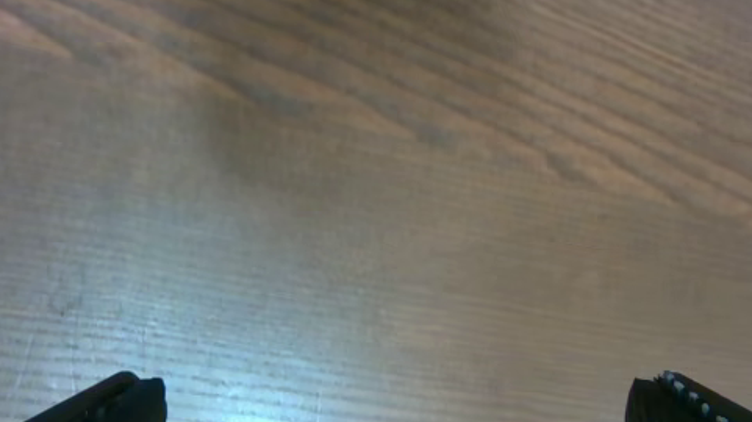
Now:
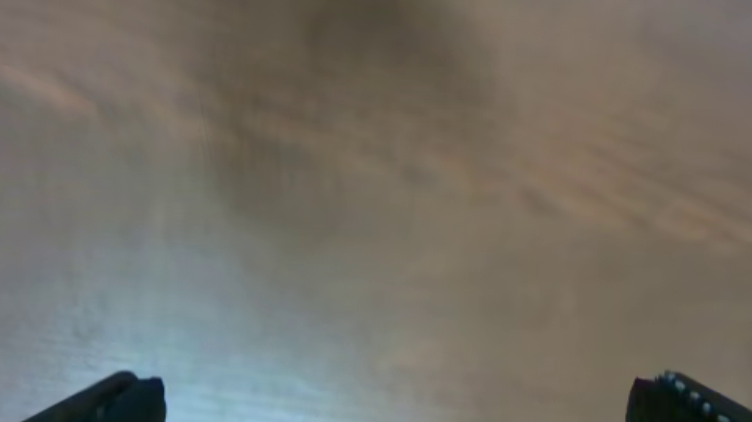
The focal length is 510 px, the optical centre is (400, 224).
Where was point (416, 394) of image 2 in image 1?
[424, 376]
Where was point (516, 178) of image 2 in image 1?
[541, 144]
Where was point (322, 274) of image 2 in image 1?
[325, 246]
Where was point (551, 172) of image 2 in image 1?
[579, 138]
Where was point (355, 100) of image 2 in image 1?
[364, 51]
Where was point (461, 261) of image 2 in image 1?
[478, 234]
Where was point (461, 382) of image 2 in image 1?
[473, 363]
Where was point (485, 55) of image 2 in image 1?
[512, 2]
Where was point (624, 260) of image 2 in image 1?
[653, 236]
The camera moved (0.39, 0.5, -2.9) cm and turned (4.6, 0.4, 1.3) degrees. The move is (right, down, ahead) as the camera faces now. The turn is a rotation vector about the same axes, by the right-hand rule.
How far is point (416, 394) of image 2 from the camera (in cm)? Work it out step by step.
Same point in image 1: (424, 376)
Lens distortion: small
Corrected for the turn = (424, 376) rotated by (-4.6, -0.4, -1.3) degrees = (425, 421)
Disparity in y = 421 − 394 = 27 px
Pixels from centre = 421 − 224 = 197 px
Depth = (focal length × move down − pixels from centre × move ahead) / disparity = (510 × 0.5 − 197 × (-2.9)) / 27 = (255 − (-571.3)) / 27 = 826.3 / 27 = 30.6 cm
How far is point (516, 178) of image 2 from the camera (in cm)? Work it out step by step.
Same point in image 1: (541, 144)
Lens distortion: small
Corrected for the turn = (541, 144) rotated by (-4.6, -0.4, -1.3) degrees = (534, 183)
Disparity in x = 534 − 516 = 18 px
Pixels from centre = 534 − 400 = 134 px
Depth = (focal length × move right − pixels from centre × move ahead) / disparity = (510 × 0.39 − 134 × (-2.9)) / 18 = (198.9 − (-388.6)) / 18 = 587.5 / 18 = 32.6 cm
